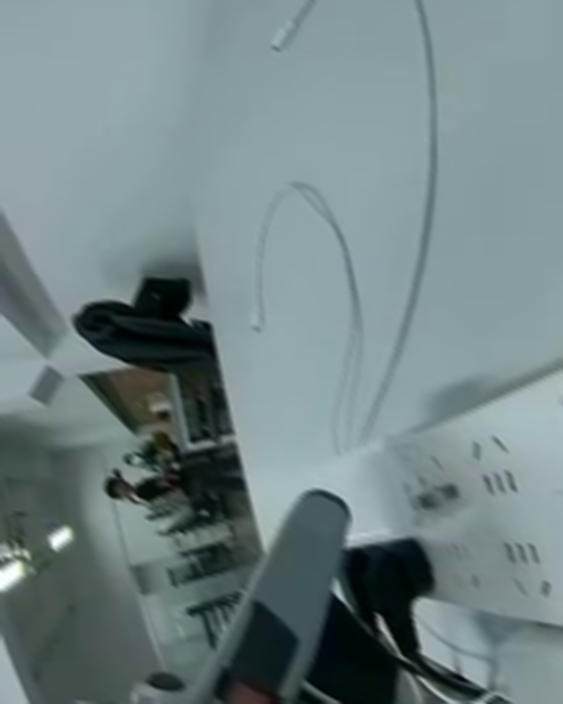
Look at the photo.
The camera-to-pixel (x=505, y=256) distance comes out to 142 mm.
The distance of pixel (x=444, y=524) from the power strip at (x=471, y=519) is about 21 mm.
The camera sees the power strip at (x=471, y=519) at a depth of 149 mm.
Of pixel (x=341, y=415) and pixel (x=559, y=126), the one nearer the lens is pixel (x=559, y=126).
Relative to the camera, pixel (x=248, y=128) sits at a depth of 479 mm.
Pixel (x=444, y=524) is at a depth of 167 mm.
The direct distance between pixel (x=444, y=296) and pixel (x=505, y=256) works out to 43 mm.
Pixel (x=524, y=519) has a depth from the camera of 122 mm.
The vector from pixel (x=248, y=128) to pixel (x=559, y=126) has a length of 440 mm.
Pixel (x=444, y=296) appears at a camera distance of 181 mm.
